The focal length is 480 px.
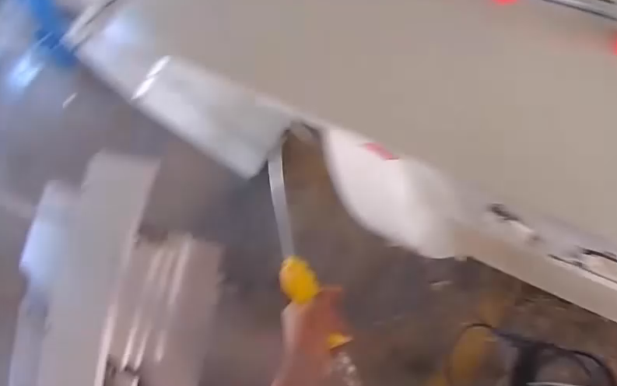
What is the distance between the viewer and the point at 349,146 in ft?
2.976

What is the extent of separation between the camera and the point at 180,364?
4.484 feet

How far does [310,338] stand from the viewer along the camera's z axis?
548mm

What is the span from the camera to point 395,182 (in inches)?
35.49

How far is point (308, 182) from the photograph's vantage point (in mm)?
1670

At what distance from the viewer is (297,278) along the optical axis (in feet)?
1.982

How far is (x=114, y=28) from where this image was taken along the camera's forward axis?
4.936 feet

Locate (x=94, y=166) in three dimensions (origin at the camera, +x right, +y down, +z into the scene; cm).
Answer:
(-73.8, -8.0, 150.7)

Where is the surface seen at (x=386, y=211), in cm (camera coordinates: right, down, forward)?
(15.9, 3.7, 96.6)

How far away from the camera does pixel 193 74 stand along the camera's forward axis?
4.414 ft

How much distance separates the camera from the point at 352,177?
0.952 metres
